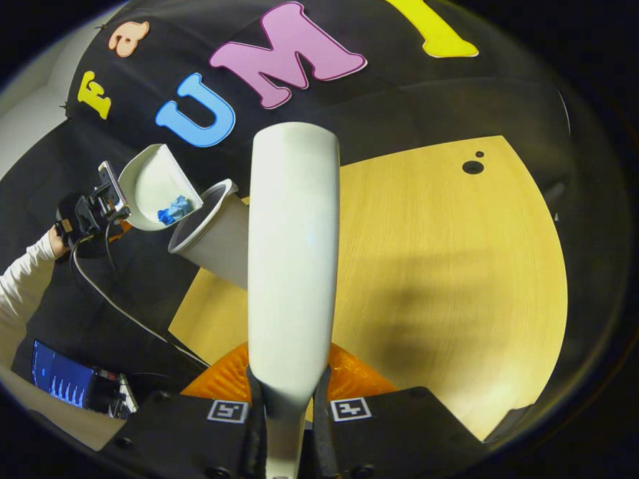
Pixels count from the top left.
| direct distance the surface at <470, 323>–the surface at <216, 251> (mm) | 482 |
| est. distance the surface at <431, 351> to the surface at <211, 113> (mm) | 896 |
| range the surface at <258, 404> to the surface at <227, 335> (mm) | 534 |
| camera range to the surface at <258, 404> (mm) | 63 |
